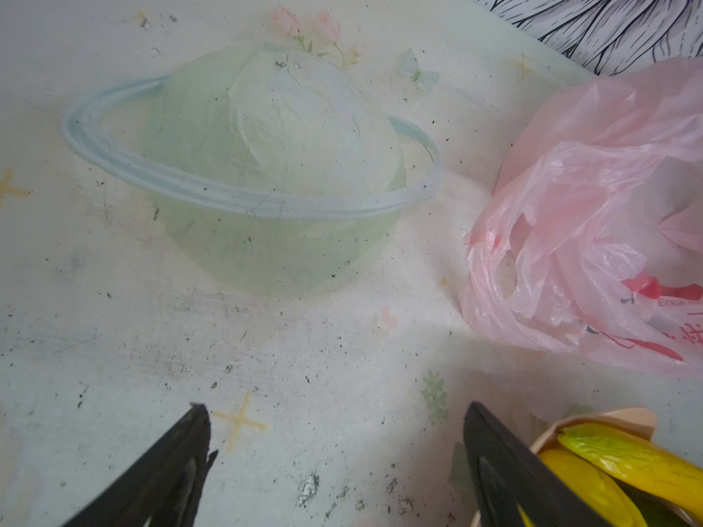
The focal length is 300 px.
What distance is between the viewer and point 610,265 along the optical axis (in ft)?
0.779

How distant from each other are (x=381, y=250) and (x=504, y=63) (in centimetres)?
26.3

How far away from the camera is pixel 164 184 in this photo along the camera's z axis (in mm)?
191

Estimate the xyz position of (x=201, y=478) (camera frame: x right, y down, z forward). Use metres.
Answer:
(-0.043, 0.057, 0.084)

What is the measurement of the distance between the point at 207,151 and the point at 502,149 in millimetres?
276

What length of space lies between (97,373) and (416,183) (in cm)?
25.4

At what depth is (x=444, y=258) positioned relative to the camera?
25.6 centimetres

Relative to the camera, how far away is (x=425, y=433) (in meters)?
0.221

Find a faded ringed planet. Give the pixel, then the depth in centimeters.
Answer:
(248, 174), 21.1 centimeters

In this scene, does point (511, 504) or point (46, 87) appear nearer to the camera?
point (511, 504)

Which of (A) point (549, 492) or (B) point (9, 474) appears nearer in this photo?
(A) point (549, 492)

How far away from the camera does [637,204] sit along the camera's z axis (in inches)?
14.23

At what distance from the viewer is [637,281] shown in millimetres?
247

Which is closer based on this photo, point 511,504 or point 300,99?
point 511,504

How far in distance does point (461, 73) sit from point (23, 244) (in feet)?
1.228

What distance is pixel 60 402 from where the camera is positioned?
0.155 metres

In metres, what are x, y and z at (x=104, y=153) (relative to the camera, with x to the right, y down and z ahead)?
(-0.159, -0.066, 0.182)

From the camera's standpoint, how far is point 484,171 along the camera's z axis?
0.290m
